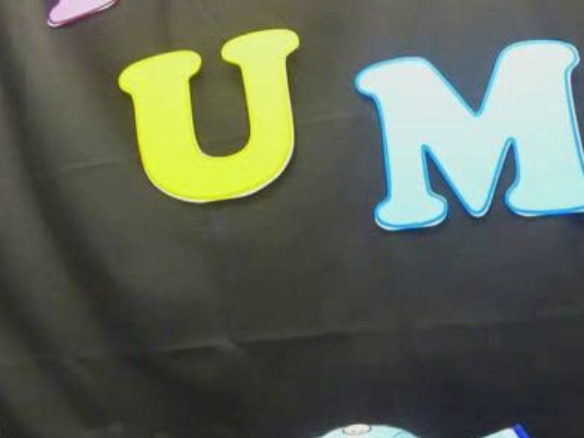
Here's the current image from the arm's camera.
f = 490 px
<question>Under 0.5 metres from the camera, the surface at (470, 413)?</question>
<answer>No.</answer>
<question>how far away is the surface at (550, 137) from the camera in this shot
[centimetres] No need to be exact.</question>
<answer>64 centimetres.</answer>
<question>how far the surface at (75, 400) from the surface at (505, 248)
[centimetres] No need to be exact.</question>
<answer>84 centimetres.</answer>
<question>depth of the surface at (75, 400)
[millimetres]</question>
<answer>829 millimetres.</answer>
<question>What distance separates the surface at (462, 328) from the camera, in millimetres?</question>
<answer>706 millimetres.</answer>
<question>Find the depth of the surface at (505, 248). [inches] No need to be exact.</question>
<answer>27 inches.</answer>
